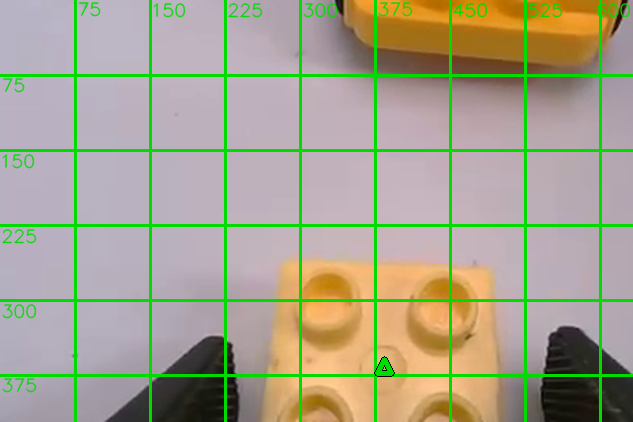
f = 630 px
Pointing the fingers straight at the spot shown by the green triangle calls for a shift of 0cm to the left and 1cm up.
